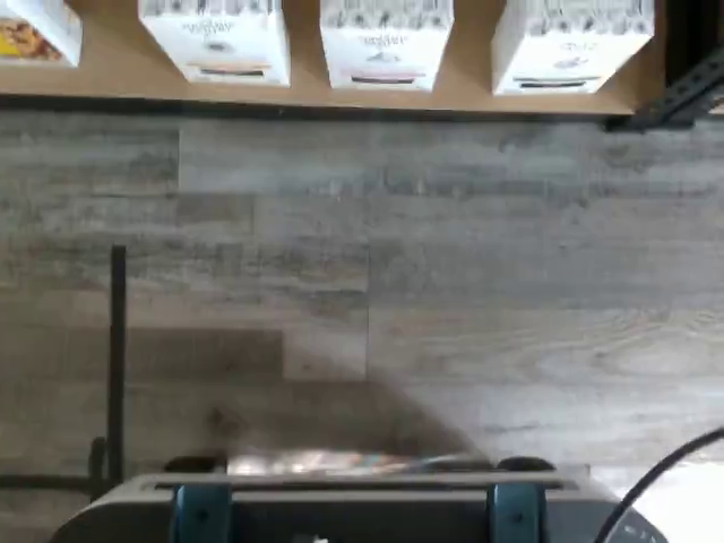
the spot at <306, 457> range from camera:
85.9 cm
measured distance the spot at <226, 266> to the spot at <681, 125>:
59.9 cm
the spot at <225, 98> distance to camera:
80.7 cm
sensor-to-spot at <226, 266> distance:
87.2 cm
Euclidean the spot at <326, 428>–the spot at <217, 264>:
25.0 cm
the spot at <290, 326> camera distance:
86.7 cm
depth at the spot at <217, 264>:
87.2 cm
